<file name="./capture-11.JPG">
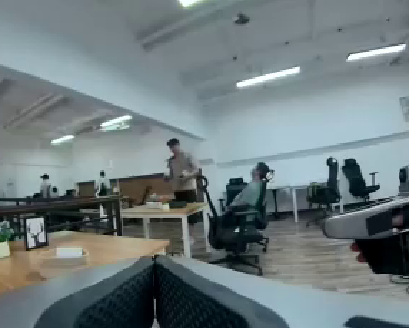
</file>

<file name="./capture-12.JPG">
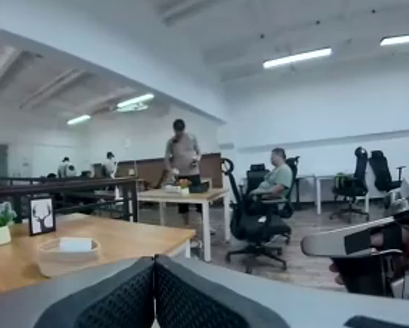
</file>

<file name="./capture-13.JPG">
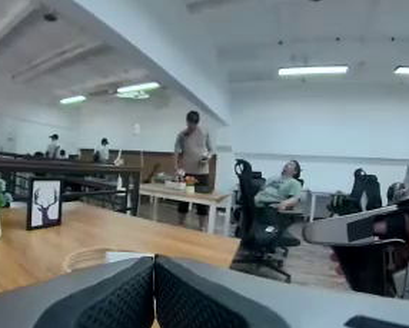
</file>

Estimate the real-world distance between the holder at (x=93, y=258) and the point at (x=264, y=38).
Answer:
~4.49 m.
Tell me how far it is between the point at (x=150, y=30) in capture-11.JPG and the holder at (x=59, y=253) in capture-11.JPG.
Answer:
~3.64 m.
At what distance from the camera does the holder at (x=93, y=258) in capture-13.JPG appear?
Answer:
~0.42 m.
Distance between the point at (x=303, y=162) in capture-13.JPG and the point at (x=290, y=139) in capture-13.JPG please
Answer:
~0.59 m.
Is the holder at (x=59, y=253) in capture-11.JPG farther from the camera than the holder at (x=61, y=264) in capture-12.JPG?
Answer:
Yes.
